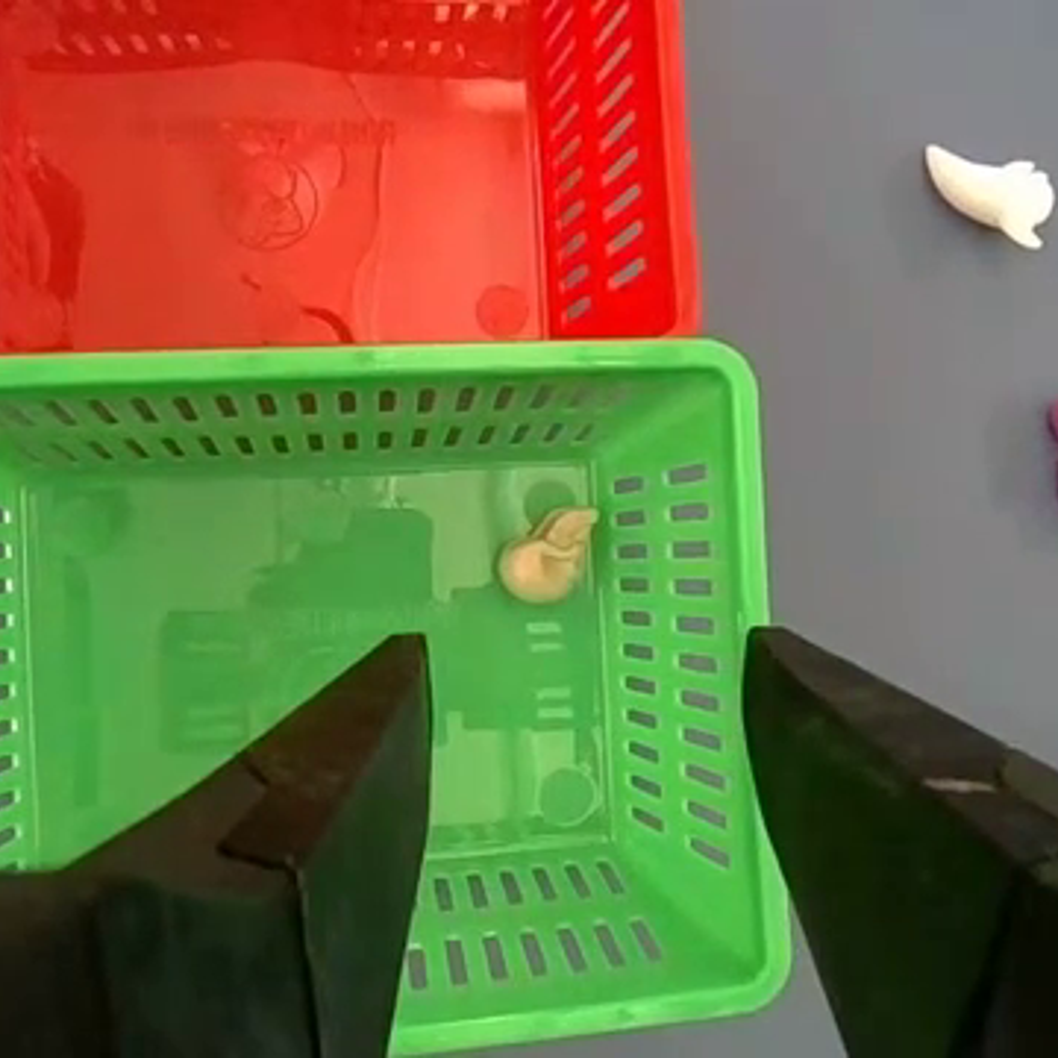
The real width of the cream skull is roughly 15 millimeters.
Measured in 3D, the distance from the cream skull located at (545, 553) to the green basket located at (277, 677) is 63 millimeters.
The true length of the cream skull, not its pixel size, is 23 millimeters.
